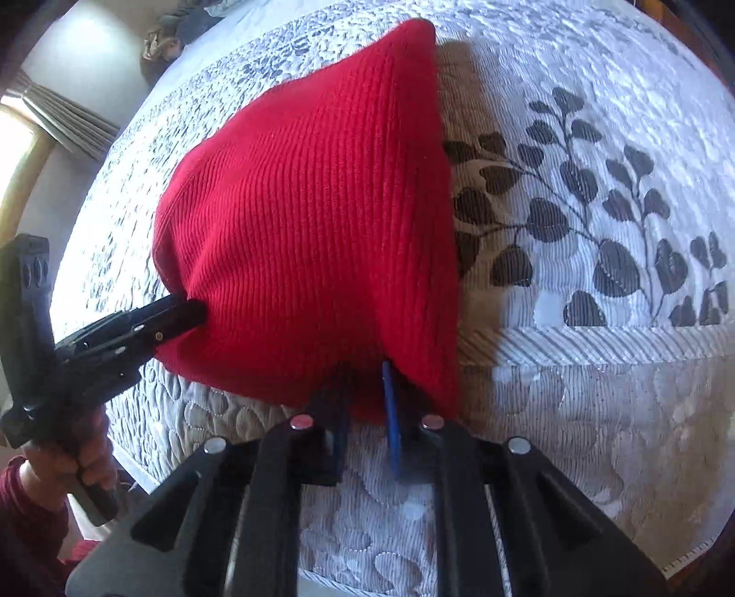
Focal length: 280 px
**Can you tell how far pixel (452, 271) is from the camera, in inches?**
4.0 in

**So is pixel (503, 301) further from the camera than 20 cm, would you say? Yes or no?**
no

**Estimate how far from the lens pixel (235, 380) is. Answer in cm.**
14.0 cm

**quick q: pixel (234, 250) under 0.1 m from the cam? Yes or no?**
no

